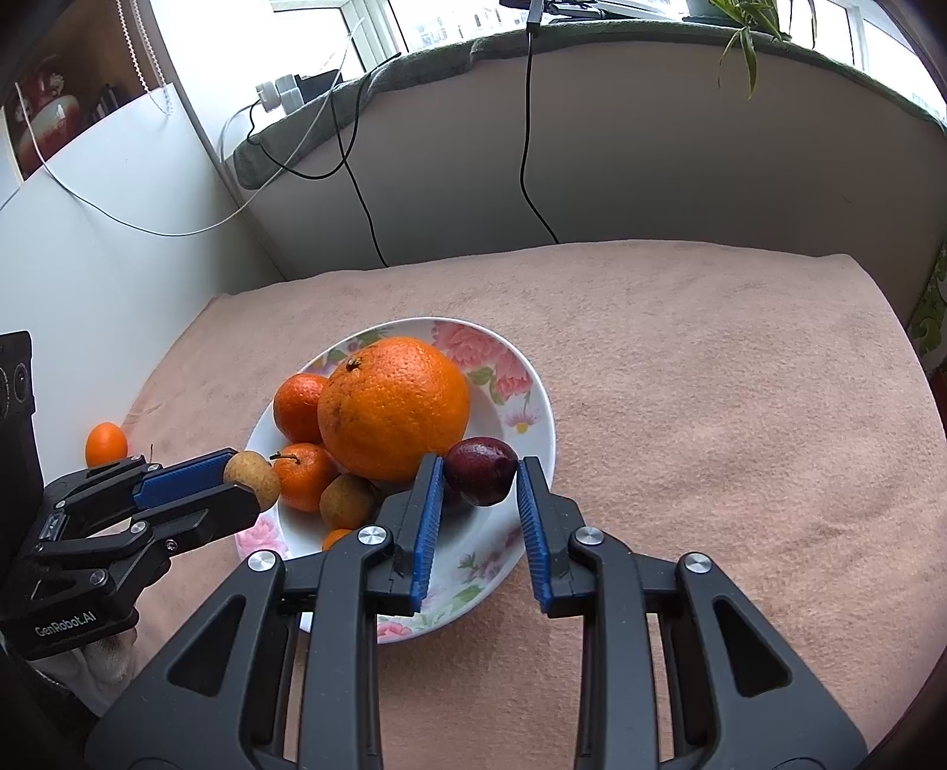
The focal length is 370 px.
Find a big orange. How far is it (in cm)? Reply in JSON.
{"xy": [396, 402], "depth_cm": 14.2}
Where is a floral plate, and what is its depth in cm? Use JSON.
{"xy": [478, 541], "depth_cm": 13.4}
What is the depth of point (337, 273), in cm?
36.5
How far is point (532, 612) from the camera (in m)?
0.122
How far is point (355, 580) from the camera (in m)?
0.063
